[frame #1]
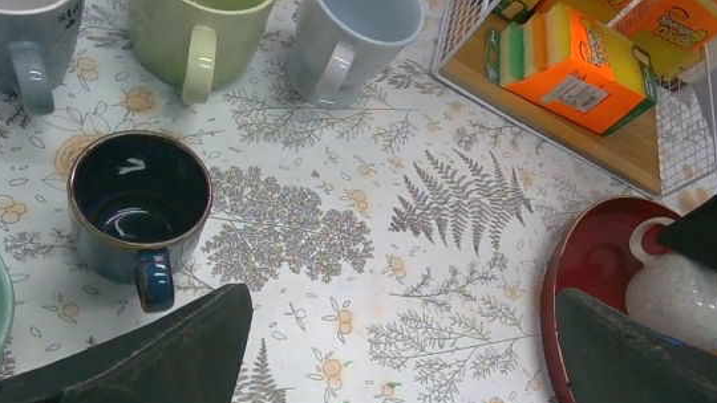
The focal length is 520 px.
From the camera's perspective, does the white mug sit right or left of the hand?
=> right
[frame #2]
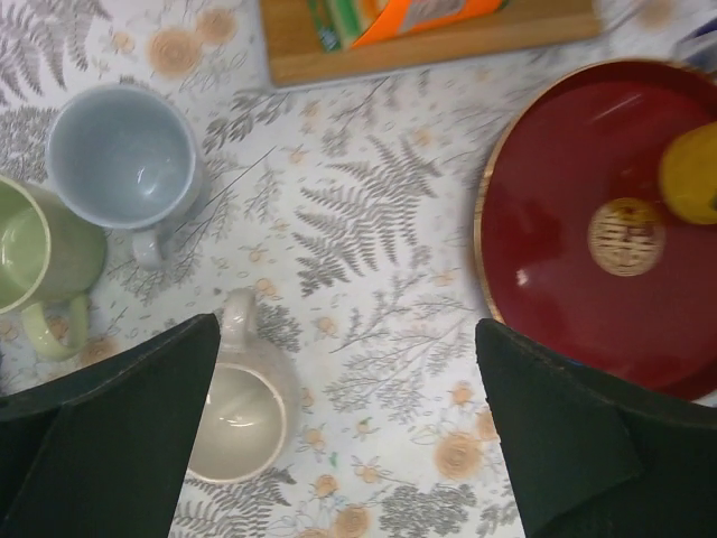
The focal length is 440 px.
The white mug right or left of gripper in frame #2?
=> left
